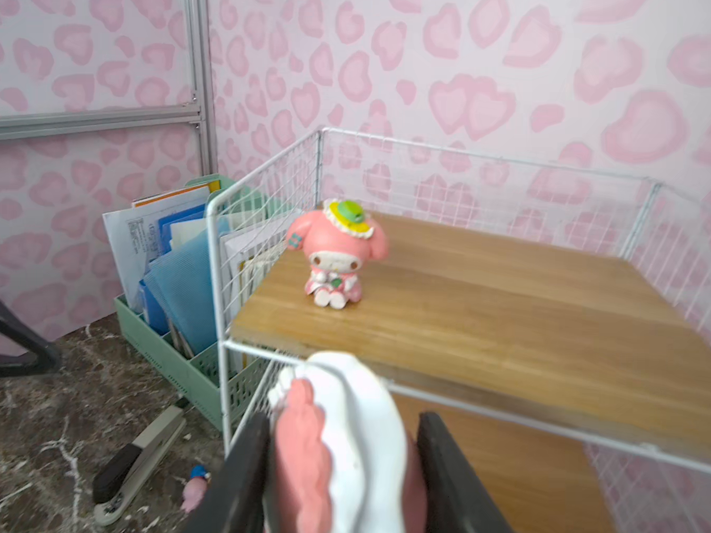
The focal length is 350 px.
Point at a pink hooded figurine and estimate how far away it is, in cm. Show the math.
Pixel: (341, 238)
Edges: (311, 269), (381, 229)
Apparent size = √((381 - 311)² + (269 - 229)²) = 81 px
Physical size ≈ 4.6 cm
Distance = focal length · physical size / apparent size = 350 · 4.6 / 81 = 19.9 cm
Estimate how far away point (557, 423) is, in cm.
17.3
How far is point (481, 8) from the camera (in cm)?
44.6
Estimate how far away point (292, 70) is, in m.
0.66
